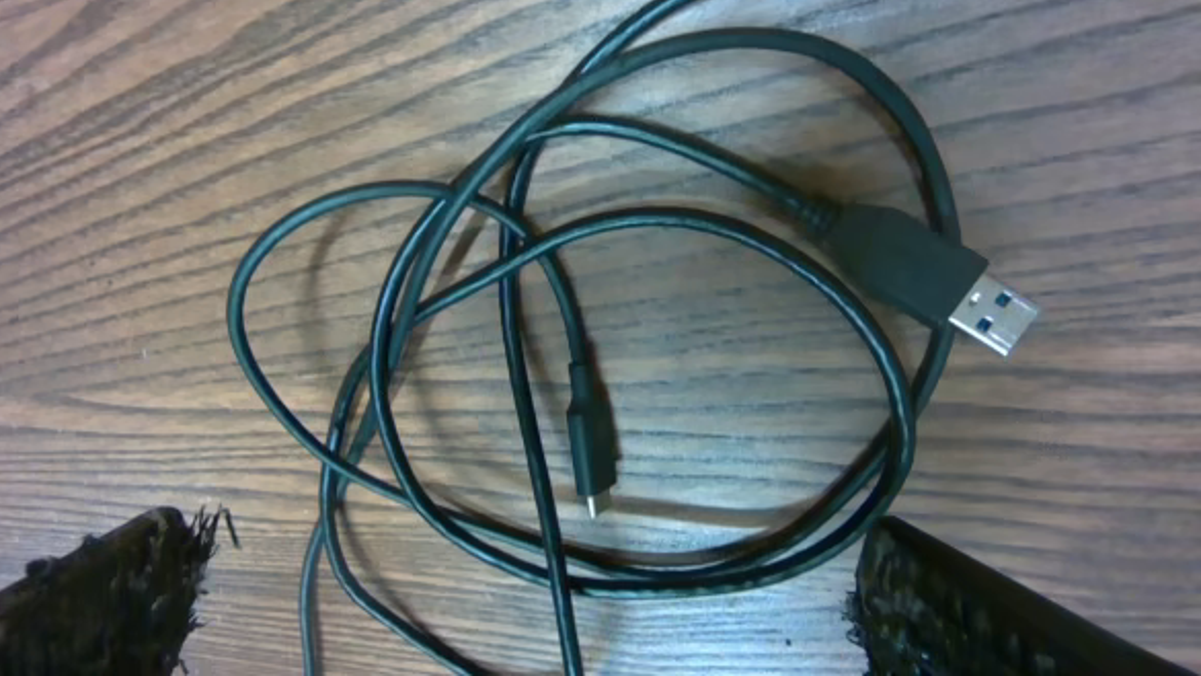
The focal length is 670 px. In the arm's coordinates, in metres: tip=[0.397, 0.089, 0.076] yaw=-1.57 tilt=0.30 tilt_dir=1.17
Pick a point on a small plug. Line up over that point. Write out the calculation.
Small plug: pixel (592, 428)
Spot straight below the gripper: (628, 343)
Error right in the picture ~ -0.008 m
Error up in the picture ~ -0.022 m
Picture right, in the arm's axes = (cos(yaw), sin(yaw)) = (cos(-1.57), sin(-1.57)) = (0.001, -1.000)
Picture up, in the arm's axes = (-sin(yaw), cos(yaw)) = (1.000, 0.001)
Move = error right * picture right + error up * picture up = -0.008 * (0.001, -1.000) + (-0.022) * (1.000, 0.001) = (-0.022, 0.008) m
Target = tip + move = (0.397, 0.089) + (-0.022, 0.008) = (0.375, 0.097) m
Length of the move = sqrt((-0.022)**2 + 0.008**2) = 0.023 m
Already lined up (within 0.02 m)? 0.023 >= 0.02, so no
